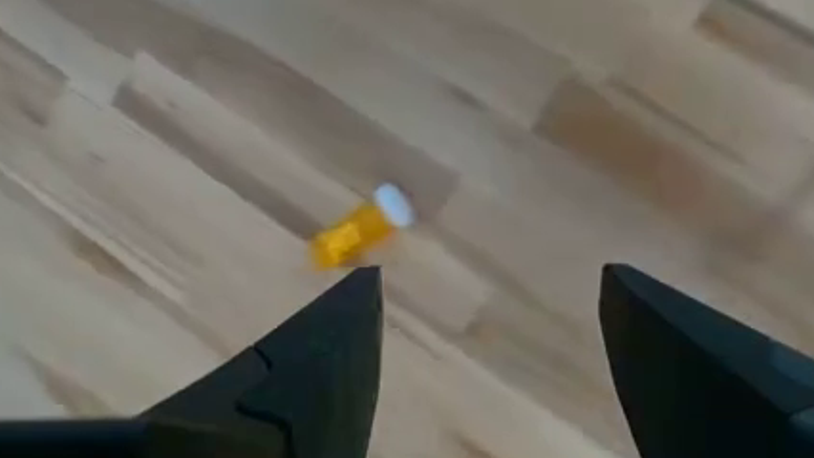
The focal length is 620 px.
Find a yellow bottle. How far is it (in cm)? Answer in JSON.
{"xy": [385, 214], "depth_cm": 36.5}
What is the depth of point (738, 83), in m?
0.329
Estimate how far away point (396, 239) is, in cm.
37.3
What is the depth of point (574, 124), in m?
0.348
